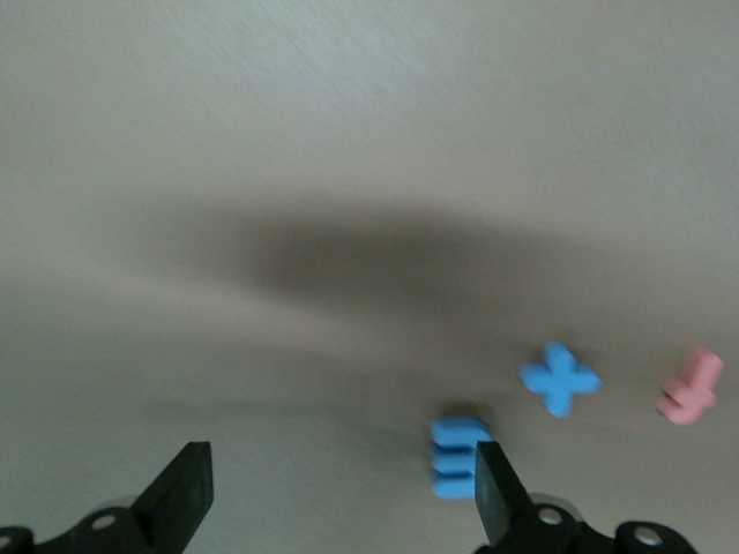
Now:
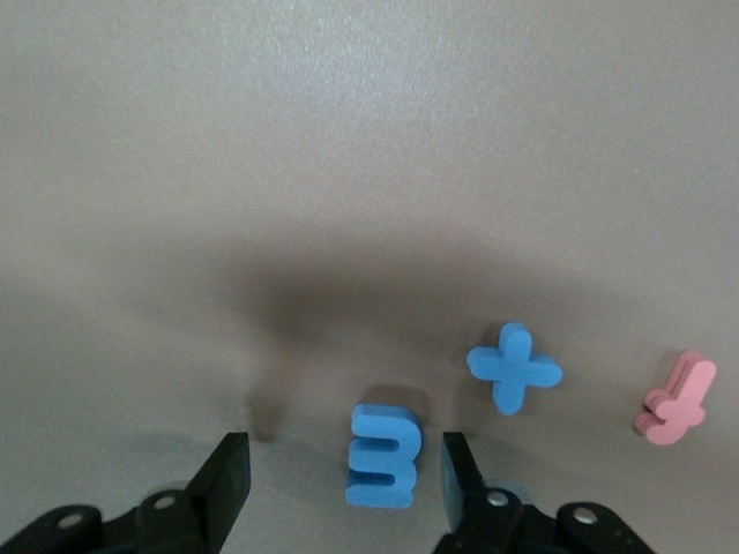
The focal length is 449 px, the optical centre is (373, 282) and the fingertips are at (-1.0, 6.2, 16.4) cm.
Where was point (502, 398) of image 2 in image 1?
[552, 403]
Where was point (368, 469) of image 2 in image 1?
[451, 469]
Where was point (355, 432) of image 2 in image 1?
[435, 441]
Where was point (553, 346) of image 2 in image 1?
[589, 357]
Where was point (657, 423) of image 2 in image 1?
[677, 406]
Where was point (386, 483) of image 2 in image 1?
[466, 479]
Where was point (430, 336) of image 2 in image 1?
[488, 360]
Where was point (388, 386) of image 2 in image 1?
[457, 401]
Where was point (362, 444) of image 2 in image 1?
[444, 451]
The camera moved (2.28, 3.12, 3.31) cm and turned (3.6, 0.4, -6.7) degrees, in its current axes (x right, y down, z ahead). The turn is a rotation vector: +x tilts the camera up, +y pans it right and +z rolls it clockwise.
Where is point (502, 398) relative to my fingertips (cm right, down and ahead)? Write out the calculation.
Same point in image 1: (552, 403)
Lens distortion: small
With the camera's turn undone = (552, 403) rotated by (-3.6, -0.4, 6.7) degrees = (535, 454)
Parallax in y = 454 - 398 = 56 px
Pixels from centre = 454 - 282 = 172 px
Depth = (focal length * move down - pixels from centre * move ahead) / parallax = (449 * 3.12 - 172 * 3.31) / 56 = (1400.88 - 569.32) / 56 = 831.56 / 56 = 14.8 cm
Right of the camera = (x - centre x) * depth / focal length = (502 - 373) * 14.8 / 449 = 4.3 cm
Down from the camera = (y - centre y) * depth / focal length = (398 - 282) * 14.8 / 449 = 3.8 cm
Offset = (right, down, depth) - fingertips = (4.3, 3.8, 14.8) - (-1.0, 6.2, 16.4) = (5.3, -2.4, -1.6) cm
Is that point where the fingertips would close? no
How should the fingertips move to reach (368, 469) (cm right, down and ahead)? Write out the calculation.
Same point in image 1: (451, 469)
Lens distortion: small
With the camera's turn undone = (451, 469) rotated by (-3.6, -0.4, 6.7) degrees = (425, 511)
Parallax in x = 425 - 368 = 57 px
Pixels from centre = 425 - 373 = 52 px
Depth = (focal length * move right - pixels from centre * move ahead) / parallax = (449 * 2.28 - 52 * 3.31) / 57 = (1023.72 - 172.12) / 57 = 851.6 / 57 = 14.9 cm
Right of the camera = (x - centre x) * depth / focal length = (368 - 373) * 14.9 / 449 = -0.2 cm
Down from the camera = (y - centre y) * depth / focal length = (469 - 282) * 14.9 / 449 = 6.2 cm
Offset = (right, down, depth) - fingertips = (-0.2, 6.2, 14.9) - (-1.0, 6.2, 16.4) = (0.8, 0.0, -1.5) cm
Is that point where the fingertips would close? yes
